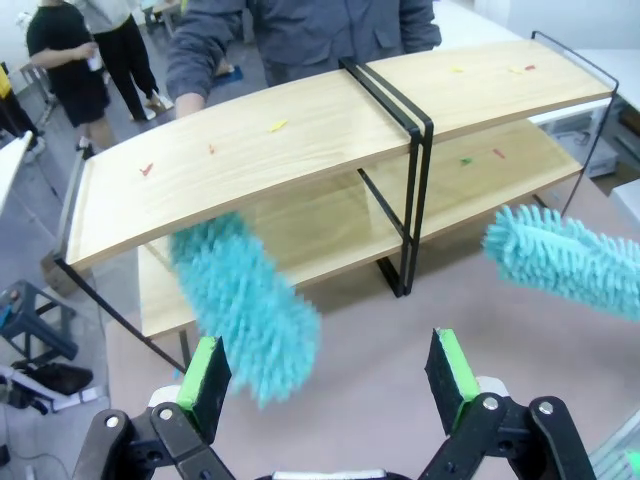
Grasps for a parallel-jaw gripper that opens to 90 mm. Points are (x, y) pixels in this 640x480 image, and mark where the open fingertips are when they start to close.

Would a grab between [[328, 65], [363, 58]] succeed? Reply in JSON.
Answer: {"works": false, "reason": "off_balance"}

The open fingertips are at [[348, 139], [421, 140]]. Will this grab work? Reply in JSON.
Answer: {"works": false, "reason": "finger_hits_object"}

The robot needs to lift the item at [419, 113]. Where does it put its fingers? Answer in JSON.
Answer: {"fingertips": [[359, 102], [419, 103]]}

